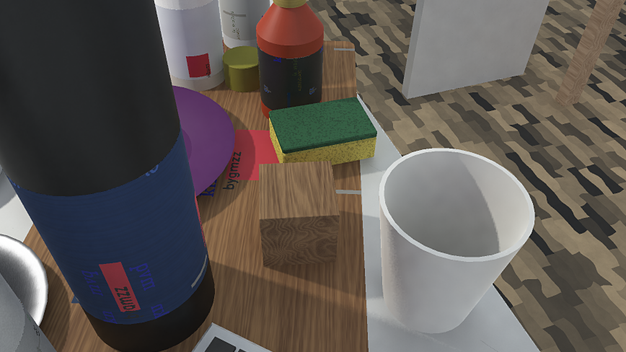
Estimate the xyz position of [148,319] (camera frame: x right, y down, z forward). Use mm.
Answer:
(-101, 89, 316)

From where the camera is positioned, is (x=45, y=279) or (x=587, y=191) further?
(x=587, y=191)

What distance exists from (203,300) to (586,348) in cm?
128.9

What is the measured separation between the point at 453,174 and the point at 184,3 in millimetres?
304

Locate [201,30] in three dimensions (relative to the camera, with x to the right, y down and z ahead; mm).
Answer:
(-111, -145, 509)

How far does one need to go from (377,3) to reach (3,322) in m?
2.651

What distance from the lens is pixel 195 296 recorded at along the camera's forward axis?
336mm

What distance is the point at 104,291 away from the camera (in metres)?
0.289

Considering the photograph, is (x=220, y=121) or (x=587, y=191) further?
(x=587, y=191)

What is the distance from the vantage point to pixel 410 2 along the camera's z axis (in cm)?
266.2

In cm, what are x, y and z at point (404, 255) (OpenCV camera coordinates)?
(5.3, 4.6, 29.8)

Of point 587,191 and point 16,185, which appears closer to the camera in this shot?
point 16,185

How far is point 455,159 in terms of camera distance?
1.116ft

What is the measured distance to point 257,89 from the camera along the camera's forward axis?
55.8 centimetres

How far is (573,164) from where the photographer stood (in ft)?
5.910

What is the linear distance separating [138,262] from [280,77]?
0.250 m

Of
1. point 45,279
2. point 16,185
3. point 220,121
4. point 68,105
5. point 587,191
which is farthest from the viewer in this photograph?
point 587,191

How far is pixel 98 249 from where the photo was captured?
262 mm

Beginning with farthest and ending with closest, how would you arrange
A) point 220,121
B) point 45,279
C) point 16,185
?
point 220,121 > point 45,279 > point 16,185

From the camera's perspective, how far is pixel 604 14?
69.24 inches

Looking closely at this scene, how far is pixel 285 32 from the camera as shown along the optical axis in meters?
0.450

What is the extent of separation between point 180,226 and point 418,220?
17.3 cm

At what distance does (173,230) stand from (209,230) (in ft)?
0.448
